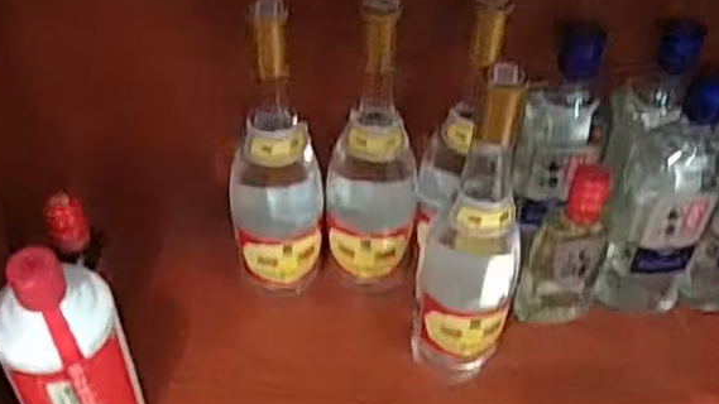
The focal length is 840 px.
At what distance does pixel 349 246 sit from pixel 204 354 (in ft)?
0.496

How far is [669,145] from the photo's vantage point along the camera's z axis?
61.3cm

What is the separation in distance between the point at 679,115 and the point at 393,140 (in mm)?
206

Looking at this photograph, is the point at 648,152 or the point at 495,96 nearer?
the point at 495,96

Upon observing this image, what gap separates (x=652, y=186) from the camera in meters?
0.622

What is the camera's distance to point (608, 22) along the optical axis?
0.681 meters

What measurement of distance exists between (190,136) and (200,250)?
115 millimetres

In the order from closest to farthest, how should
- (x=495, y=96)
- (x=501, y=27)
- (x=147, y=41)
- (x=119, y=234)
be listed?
(x=495, y=96)
(x=501, y=27)
(x=147, y=41)
(x=119, y=234)

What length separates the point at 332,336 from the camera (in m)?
0.732

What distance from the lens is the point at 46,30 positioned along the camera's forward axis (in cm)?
58.4

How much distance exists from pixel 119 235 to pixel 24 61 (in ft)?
0.641

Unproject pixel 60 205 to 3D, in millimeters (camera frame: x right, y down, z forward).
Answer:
(-206, 2, 577)

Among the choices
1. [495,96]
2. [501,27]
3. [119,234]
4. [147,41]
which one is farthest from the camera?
[119,234]

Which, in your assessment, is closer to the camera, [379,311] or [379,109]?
[379,109]

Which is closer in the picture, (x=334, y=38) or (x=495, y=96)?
(x=495, y=96)

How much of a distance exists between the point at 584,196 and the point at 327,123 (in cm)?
21.2

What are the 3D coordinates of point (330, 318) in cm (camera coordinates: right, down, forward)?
(-2.6, 10.3, 73.8)

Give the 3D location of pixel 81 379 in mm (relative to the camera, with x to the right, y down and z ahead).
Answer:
(-172, 110, 522)

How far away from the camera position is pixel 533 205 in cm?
69.2

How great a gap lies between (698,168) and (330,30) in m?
0.294

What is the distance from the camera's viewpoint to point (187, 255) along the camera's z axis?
2.427 ft

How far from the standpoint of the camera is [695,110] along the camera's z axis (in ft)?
1.937

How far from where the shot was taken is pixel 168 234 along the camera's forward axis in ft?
2.445
